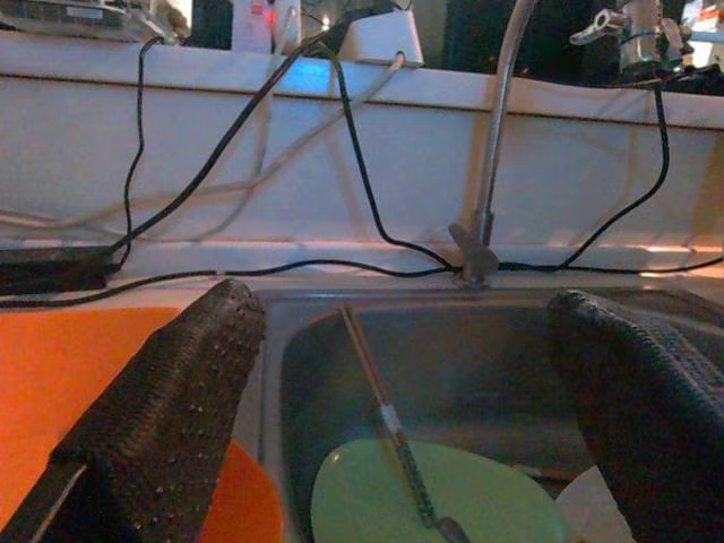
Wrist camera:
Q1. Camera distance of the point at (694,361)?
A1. 68 mm

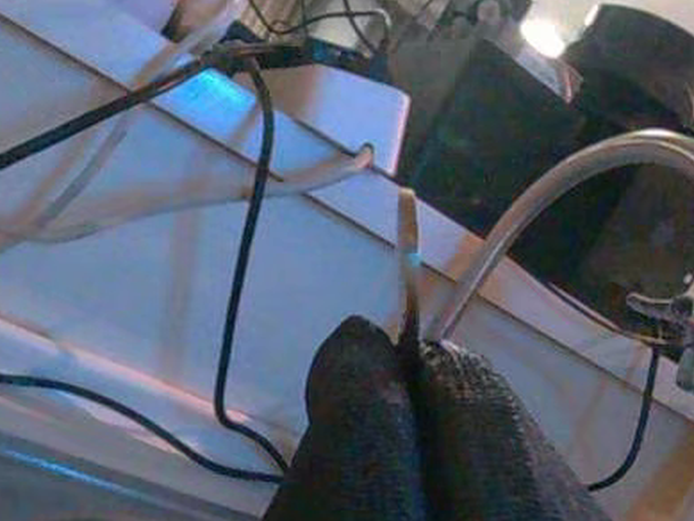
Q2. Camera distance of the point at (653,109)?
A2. 709 mm

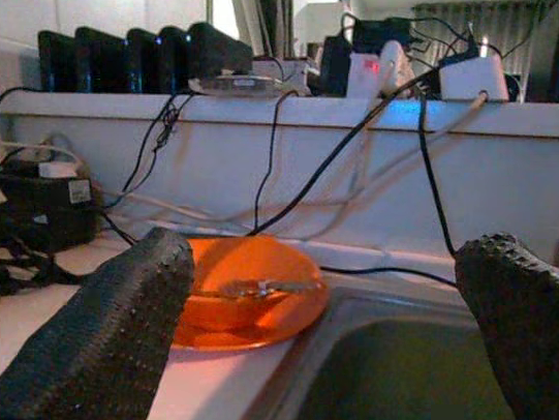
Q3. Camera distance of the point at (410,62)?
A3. 549 mm

